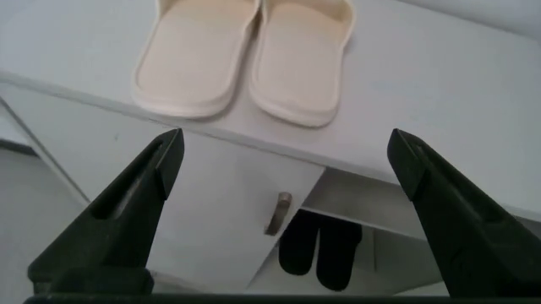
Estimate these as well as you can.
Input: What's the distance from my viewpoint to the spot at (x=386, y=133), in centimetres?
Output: 26.9 centimetres
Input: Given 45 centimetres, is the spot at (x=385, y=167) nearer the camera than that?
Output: Yep
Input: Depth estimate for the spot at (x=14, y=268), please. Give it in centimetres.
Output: 78.6 centimetres
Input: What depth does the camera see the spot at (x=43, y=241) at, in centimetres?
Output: 82.6 centimetres
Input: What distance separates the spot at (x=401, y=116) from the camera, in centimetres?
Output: 28.8 centimetres
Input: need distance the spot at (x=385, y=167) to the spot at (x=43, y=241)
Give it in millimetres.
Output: 1012 millimetres
